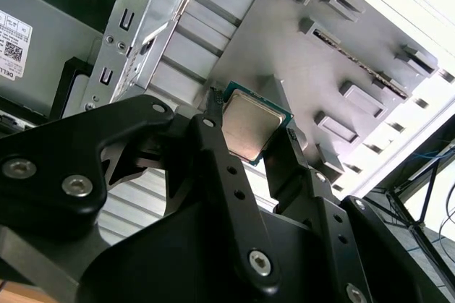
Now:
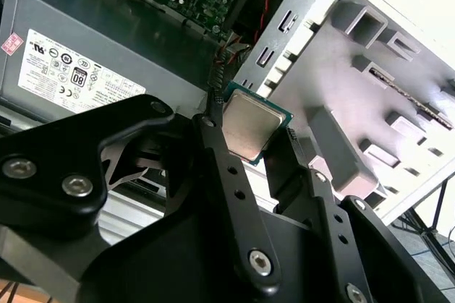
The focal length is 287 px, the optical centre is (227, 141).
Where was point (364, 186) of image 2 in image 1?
hidden
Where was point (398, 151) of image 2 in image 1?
[354, 124]
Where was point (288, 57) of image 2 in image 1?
[233, 22]
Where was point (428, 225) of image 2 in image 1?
[416, 219]
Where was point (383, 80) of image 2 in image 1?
[329, 44]
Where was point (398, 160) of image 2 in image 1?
[355, 134]
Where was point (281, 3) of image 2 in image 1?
out of view
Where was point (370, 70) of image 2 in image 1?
[314, 32]
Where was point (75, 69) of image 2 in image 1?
out of view
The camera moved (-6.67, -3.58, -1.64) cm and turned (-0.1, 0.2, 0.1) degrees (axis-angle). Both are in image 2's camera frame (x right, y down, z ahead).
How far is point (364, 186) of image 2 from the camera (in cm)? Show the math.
Same point in image 1: hidden, so can't triangulate
Depth ~ 24.1 cm
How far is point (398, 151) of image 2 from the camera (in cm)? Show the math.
Same point in image 1: (354, 124)
Lens distortion: small
With the camera's turn undone = (354, 124) rotated by (0.1, -0.2, -0.1) degrees = (353, 123)
Shift in x = 353 - 398 = -45 px
Pixels from centre = 353 - 227 = 126 px
Depth = (focal length * move right - pixels from centre * move ahead) / shift = (287 * (-6.67) - 126 * (-1.64)) / (-45) = (-1914.29 - (-206.64)) / (-45) = -1707.65 / (-45) = 37.9 cm
